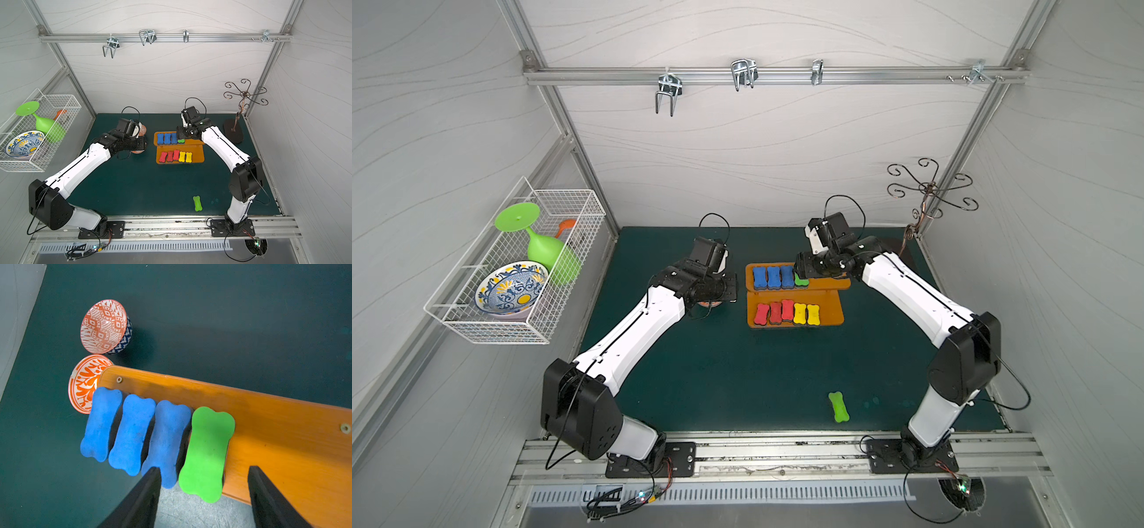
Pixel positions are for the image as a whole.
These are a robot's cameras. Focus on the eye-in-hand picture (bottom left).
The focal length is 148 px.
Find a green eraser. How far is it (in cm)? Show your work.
Location: (206, 454)
Endpoints: (187, 450), (225, 459)
Size in the image = sqrt((225 - 187)^2 + (459 - 450)^2) = 39 px
Actual size: about 3.5 cm
Distance = focal length * actual size / size in the image = 148 * 3.5 / 39 = 13.3 cm
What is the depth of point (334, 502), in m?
0.124
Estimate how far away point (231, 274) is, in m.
0.342
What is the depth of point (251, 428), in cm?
14.7
